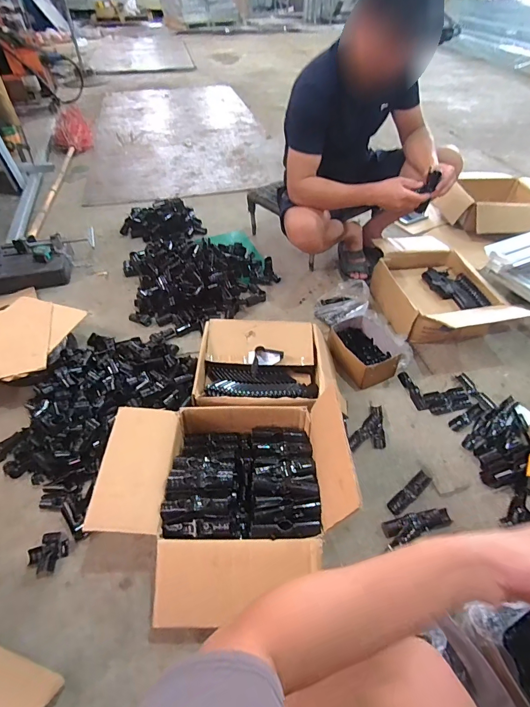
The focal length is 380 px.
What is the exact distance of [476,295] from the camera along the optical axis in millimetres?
1269

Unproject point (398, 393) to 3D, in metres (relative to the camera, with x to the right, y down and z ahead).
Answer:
(0.387, 0.114, 1.102)

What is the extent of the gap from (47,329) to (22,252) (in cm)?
53.5

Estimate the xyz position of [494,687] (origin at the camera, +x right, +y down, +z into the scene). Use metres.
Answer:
(0.362, 0.525, 0.633)

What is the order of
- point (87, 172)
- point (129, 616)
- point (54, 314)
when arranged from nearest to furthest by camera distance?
1. point (129, 616)
2. point (54, 314)
3. point (87, 172)

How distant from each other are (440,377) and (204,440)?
2.382 feet

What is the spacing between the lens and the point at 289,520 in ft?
2.415

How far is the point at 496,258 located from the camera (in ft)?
4.127

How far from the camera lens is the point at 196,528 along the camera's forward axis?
2.378 ft

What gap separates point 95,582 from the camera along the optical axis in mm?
781

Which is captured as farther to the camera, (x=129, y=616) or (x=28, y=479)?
(x=28, y=479)

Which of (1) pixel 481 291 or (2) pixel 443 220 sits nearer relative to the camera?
(1) pixel 481 291

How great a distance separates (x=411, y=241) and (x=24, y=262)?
1459mm

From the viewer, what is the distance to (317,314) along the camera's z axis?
51.68 inches

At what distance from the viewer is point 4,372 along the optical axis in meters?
0.981

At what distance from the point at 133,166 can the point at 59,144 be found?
0.501 meters

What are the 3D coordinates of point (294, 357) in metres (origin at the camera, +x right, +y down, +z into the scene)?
(0.083, 0.010, 1.072)

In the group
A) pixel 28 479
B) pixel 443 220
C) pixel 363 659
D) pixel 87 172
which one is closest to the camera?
pixel 363 659

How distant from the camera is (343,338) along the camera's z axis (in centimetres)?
117.2

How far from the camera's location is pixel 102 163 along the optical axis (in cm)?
216.3

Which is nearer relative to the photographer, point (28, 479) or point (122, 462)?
point (122, 462)

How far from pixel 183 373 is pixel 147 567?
48.6 cm

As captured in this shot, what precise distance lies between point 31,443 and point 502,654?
103.2 centimetres
